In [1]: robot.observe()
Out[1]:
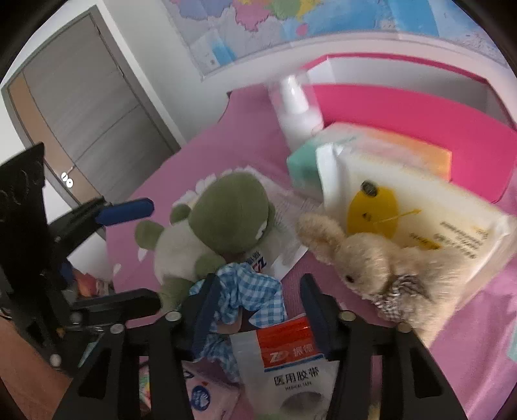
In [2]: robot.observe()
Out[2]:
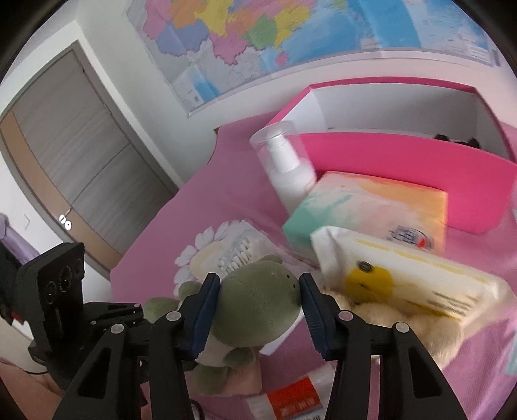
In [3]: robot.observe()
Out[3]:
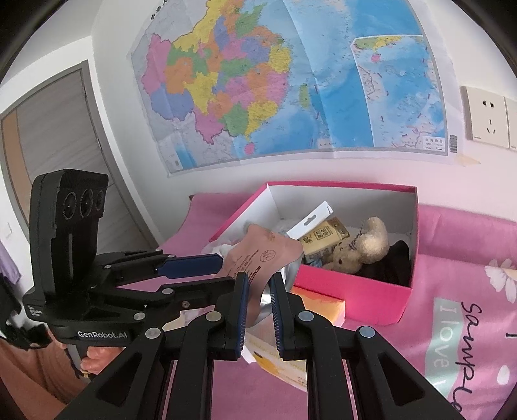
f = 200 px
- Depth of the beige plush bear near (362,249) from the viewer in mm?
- 192mm.
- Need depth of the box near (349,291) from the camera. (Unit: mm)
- 182mm.
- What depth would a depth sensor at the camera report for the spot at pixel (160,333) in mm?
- 63mm.
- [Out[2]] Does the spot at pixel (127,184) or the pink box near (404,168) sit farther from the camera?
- The spot at pixel (127,184).
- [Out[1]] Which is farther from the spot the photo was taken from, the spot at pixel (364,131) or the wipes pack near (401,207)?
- The spot at pixel (364,131).
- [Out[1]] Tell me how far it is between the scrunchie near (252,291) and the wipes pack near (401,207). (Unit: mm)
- 102mm.
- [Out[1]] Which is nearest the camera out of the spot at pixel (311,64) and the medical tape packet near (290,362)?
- The medical tape packet near (290,362).
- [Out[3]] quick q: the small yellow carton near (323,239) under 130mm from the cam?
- No.
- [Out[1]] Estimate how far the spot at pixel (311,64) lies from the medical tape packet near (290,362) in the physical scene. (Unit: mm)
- 382mm.
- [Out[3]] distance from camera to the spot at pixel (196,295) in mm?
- 120mm.
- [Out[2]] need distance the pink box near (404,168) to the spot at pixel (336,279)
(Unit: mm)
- 109mm.
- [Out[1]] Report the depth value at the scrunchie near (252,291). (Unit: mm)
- 122mm.
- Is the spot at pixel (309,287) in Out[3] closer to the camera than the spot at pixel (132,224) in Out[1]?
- Yes.
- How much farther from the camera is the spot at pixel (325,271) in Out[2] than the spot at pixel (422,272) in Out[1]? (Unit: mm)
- 68mm.
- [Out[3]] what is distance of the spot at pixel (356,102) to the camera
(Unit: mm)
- 244mm.
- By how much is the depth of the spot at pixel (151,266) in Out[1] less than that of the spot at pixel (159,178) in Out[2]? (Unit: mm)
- 1098mm.
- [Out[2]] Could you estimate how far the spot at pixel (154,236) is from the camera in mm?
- 391mm.
